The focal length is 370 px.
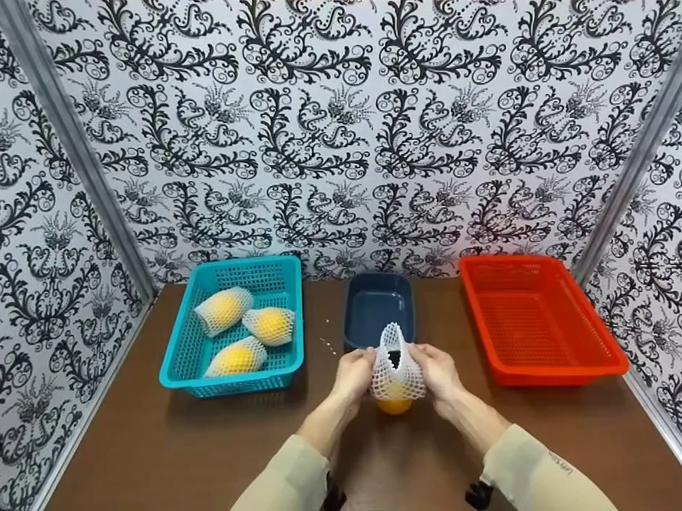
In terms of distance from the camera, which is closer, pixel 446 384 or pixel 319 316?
pixel 446 384

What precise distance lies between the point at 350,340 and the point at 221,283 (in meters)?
0.37

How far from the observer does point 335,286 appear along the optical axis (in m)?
1.00

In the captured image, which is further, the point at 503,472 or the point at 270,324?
the point at 270,324

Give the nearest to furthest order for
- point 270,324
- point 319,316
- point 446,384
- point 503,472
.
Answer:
point 503,472
point 446,384
point 270,324
point 319,316

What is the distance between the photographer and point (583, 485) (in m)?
0.46

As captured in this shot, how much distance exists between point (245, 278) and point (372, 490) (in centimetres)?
56.4

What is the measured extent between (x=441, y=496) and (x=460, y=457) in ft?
0.26

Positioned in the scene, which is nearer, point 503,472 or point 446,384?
point 503,472

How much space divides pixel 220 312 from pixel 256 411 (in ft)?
0.80

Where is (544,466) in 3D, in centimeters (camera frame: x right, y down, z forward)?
(27.2, 28.1, 48.2)

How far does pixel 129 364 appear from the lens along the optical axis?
33.31 inches

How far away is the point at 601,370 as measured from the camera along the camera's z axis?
2.221ft

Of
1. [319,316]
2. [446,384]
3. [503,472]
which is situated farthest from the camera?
[319,316]

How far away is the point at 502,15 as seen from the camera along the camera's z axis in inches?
24.07

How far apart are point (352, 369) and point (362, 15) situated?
1.910 feet

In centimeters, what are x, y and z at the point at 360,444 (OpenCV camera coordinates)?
(3.7, 36.0, 70.6)

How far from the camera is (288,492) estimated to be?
1.561 feet

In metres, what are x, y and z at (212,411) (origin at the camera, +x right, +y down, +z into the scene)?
(-0.259, 0.316, 0.769)

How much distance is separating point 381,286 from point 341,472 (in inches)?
16.88

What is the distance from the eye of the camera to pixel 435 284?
3.153ft

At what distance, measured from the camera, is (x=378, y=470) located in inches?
26.10

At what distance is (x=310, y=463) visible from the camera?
1.631 feet
